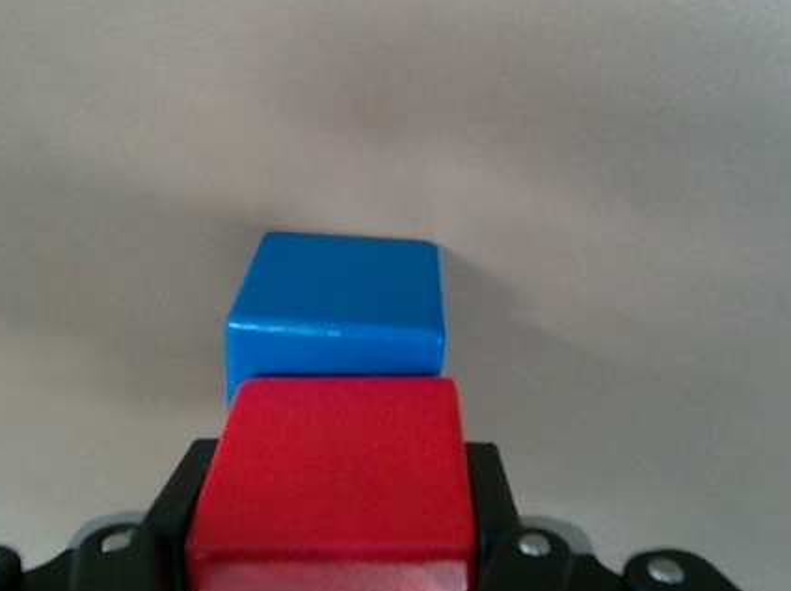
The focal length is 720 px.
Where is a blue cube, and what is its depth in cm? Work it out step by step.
Pixel: (339, 303)
Endpoints: (227, 318), (442, 303)
Span in pixels = sqrt((442 - 227)**2 + (318 - 303)**2) = 216 px
Actual span ~ 5.1 cm
Distance from the camera = focal length * actual span / span in pixels = 720 * 5.1 / 216 = 17.0 cm
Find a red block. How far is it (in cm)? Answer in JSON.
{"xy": [330, 487], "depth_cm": 12.9}
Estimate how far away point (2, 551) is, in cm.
11.2
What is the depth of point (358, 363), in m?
0.163
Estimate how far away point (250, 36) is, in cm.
18.1
